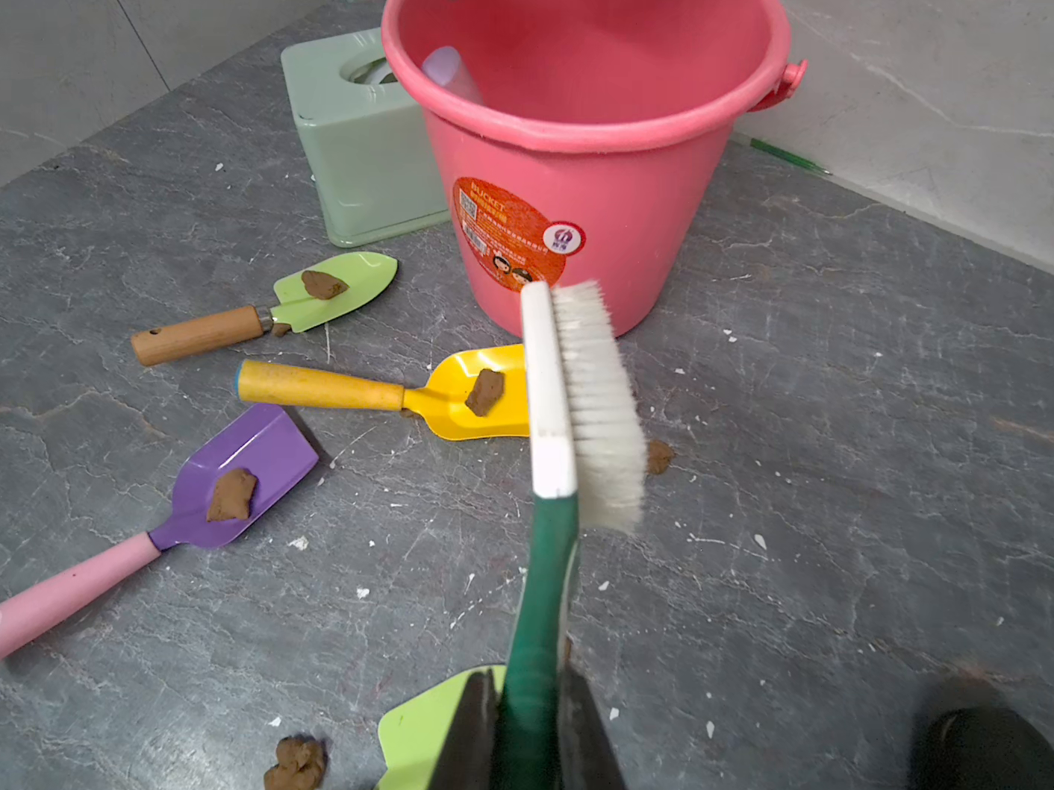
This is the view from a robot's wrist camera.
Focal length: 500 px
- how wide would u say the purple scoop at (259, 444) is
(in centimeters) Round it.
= 6
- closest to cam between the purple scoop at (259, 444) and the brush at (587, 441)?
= brush
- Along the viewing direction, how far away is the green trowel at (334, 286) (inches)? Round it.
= 16
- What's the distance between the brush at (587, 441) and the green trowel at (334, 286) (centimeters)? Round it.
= 34
